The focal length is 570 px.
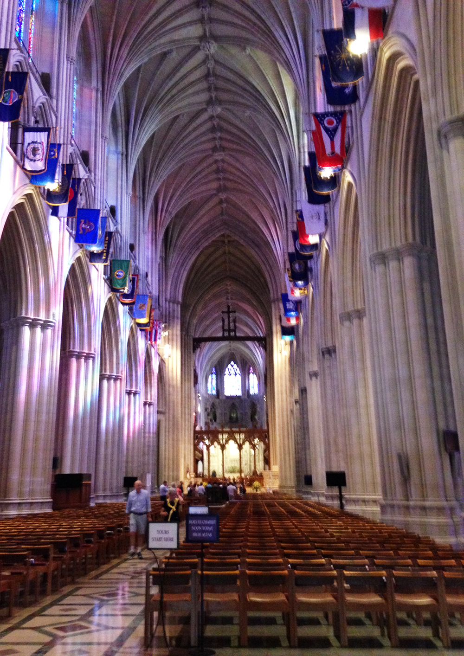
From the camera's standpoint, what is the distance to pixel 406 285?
11.9 m

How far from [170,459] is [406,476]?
3091 cm

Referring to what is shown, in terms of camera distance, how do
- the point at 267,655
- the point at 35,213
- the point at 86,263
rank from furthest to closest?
the point at 86,263
the point at 35,213
the point at 267,655

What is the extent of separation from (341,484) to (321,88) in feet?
43.3

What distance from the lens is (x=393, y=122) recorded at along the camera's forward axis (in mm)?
11602

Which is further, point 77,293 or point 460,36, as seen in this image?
point 77,293

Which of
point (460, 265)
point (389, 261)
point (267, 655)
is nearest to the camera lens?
point (267, 655)

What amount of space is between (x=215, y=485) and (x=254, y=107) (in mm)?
19455

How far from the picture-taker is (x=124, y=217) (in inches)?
1068

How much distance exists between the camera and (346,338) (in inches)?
654

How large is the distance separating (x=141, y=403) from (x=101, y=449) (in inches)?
281

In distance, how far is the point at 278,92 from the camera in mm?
27375

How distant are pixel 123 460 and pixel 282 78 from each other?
19.3 meters

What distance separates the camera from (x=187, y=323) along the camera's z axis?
163 feet

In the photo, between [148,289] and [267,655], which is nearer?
[267,655]

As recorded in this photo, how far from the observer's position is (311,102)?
21.3m

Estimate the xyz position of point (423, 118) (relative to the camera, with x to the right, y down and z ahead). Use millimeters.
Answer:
(2827, -3080, 8414)

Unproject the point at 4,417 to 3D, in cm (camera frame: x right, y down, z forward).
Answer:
(-613, 242, 1539)

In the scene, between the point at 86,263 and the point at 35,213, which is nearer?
the point at 35,213

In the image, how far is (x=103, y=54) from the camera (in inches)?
908

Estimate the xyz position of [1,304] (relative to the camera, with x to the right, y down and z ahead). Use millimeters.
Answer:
(-6884, -700, 17062)

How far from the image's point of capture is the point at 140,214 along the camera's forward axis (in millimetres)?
31516

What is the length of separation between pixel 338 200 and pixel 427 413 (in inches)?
314
